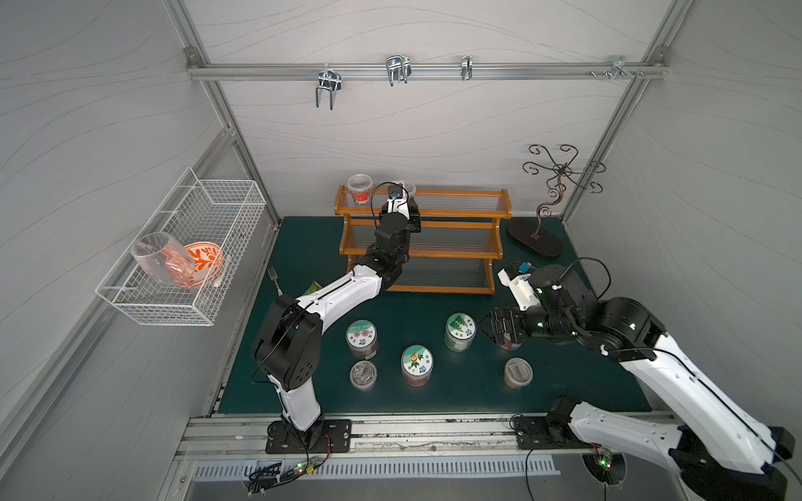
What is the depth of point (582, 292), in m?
0.469
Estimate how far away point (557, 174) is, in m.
0.921
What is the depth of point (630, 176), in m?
0.921
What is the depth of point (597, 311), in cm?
47.7
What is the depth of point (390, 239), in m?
0.622
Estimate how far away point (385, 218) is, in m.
0.648
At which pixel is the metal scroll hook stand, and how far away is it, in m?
(556, 185), 0.862 m
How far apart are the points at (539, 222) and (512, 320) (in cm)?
66.6
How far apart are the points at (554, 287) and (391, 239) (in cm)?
31.3
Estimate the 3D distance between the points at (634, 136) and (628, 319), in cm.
76.0
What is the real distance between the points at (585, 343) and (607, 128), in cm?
82.8
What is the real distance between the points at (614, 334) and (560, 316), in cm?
8.9
